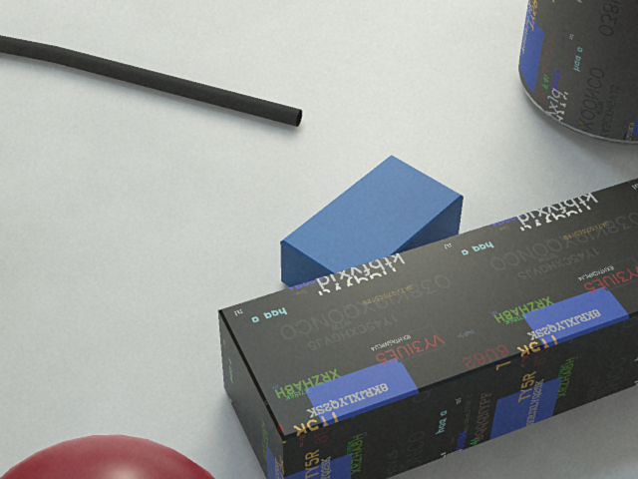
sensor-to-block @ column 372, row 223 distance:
357 mm
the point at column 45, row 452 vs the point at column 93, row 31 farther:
The point at column 93, row 31
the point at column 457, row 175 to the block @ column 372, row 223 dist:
55 mm
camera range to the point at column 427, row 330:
306 mm
